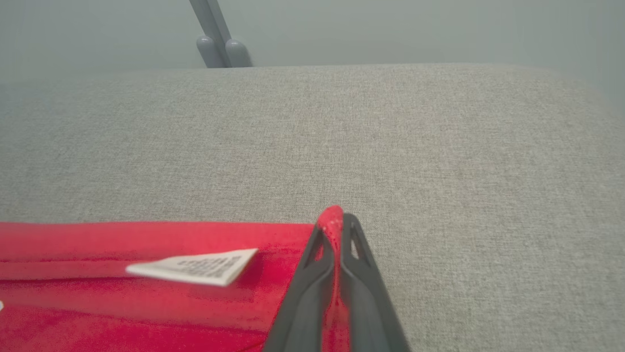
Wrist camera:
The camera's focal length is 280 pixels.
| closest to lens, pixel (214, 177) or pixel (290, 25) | pixel (214, 177) |
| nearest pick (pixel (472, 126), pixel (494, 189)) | pixel (494, 189) |
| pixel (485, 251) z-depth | 6 inches |
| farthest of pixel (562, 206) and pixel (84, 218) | pixel (84, 218) |
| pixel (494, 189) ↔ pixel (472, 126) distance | 2 inches |
